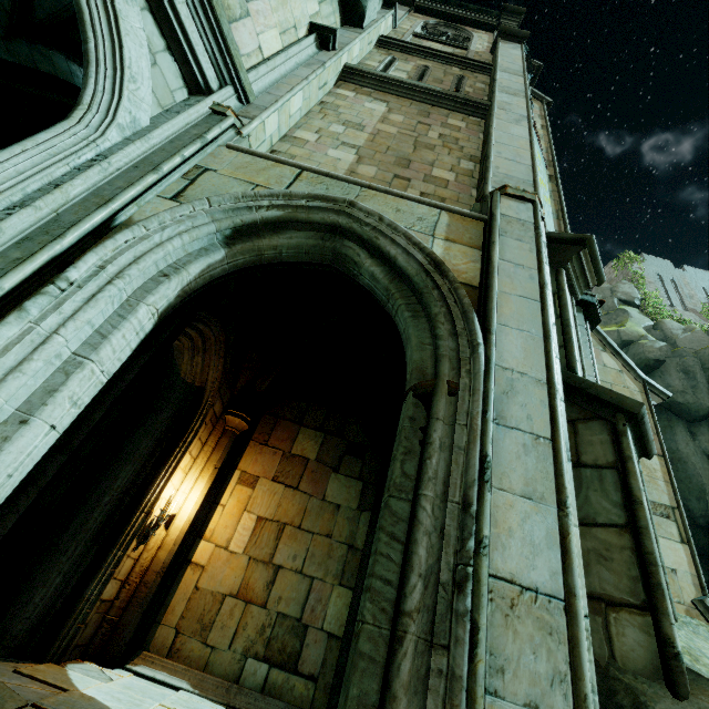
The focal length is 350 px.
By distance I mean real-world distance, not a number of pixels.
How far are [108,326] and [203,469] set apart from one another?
5.38 metres

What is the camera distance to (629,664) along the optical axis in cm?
213

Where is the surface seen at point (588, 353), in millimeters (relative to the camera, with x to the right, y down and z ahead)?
(3181, -8, 4812)

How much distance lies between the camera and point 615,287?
24.3m

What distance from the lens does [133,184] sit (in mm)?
3502

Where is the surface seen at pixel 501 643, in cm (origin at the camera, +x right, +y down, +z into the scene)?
(73, 143, 176)

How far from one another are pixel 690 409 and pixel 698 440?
142 cm

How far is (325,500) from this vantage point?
7.97m

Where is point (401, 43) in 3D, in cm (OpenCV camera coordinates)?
(137, -903, 1030)

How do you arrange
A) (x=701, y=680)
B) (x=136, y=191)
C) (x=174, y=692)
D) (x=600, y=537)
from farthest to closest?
(x=174, y=692) > (x=136, y=191) > (x=600, y=537) > (x=701, y=680)

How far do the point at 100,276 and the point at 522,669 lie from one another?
3.81 metres

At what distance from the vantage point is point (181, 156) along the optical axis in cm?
398

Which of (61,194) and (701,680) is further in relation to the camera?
(61,194)

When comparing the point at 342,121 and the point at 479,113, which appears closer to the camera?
the point at 342,121

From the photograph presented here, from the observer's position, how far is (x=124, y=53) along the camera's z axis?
383 cm

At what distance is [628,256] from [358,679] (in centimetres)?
3340

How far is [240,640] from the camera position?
20.8ft

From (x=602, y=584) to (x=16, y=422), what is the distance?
4.09m

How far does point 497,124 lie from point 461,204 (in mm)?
2180

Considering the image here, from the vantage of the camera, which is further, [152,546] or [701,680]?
[152,546]

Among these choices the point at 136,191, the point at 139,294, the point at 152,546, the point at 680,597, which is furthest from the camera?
the point at 680,597

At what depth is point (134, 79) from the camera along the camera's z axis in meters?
3.97

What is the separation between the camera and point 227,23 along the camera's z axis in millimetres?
4781
